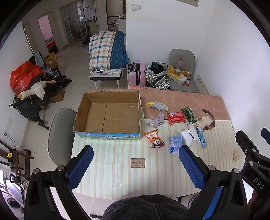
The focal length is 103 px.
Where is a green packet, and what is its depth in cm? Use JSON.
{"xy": [189, 114], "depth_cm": 59.0}
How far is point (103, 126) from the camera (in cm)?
57.6
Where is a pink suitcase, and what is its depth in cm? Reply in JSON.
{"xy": [136, 74], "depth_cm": 117.0}
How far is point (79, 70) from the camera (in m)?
1.985
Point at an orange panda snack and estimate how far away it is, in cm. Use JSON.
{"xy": [155, 138], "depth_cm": 51.9}
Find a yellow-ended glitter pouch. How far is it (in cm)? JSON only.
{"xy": [158, 105], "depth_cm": 62.0}
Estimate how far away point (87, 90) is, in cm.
166.5
